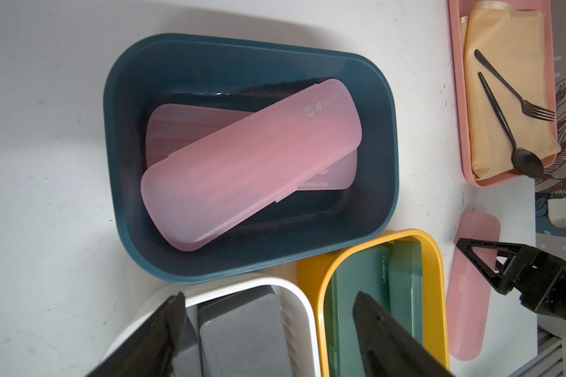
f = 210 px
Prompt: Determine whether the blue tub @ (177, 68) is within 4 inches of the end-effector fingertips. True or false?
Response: False

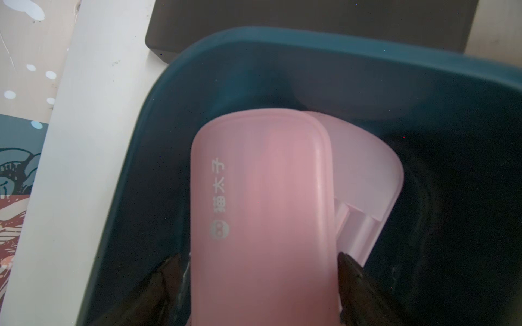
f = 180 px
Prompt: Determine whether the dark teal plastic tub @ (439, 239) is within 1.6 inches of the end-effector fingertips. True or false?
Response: False

